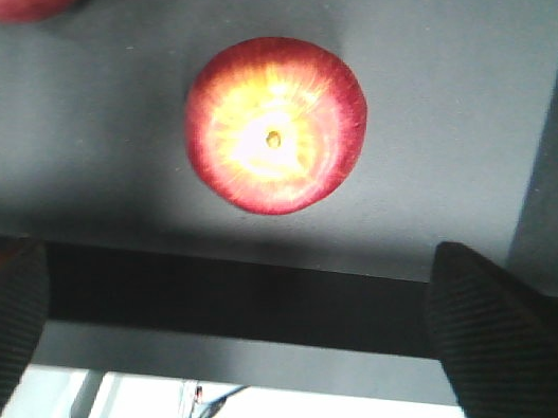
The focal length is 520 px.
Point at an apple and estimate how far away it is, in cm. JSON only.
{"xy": [275, 111], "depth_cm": 20.5}
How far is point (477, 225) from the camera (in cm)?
29.1
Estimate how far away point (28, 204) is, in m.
0.28
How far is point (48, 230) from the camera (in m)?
0.29
